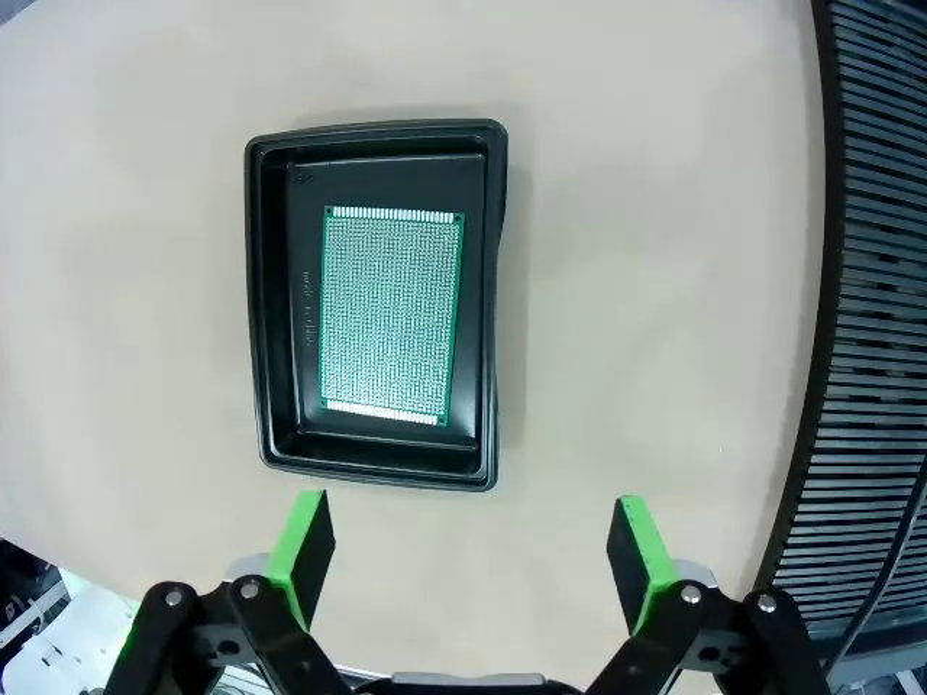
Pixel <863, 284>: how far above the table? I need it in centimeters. Its height is 2 cm.
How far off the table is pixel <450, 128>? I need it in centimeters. It's 3 cm up.
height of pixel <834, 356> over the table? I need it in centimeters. Its height is 2 cm.
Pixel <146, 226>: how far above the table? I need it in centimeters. Its height is 0 cm.
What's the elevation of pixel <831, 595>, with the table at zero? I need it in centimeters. It's 2 cm up.
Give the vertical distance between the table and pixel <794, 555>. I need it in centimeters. Its height is 2 cm.
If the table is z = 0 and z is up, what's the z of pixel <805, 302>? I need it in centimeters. Its height is 0 cm.
